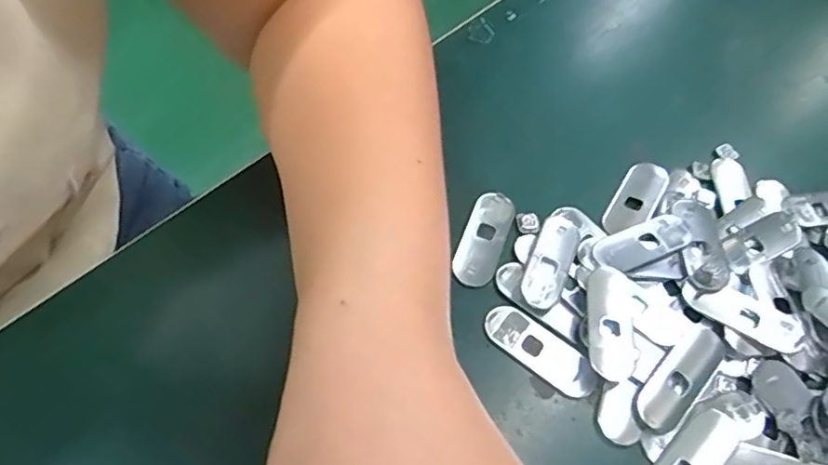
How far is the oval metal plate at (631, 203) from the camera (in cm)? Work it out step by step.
Endpoints: (651, 163), (611, 234)
Real span ≈ 4.0 cm
Span in pixels = √((651 - 611)² + (234 - 163)²) = 81 px
Focal length ≈ 580 px
Depth = focal length × real span / span in pixels = 580 × 4.0 / 81 = 28.6 cm
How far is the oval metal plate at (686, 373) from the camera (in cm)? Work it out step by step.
Endpoints: (712, 330), (644, 426)
Real span ≈ 4.8 cm
Span in pixels = √((712 - 644)² + (426 - 330)²) = 118 px
Depth = focal length × real span / span in pixels = 580 × 4.8 / 118 = 23.6 cm
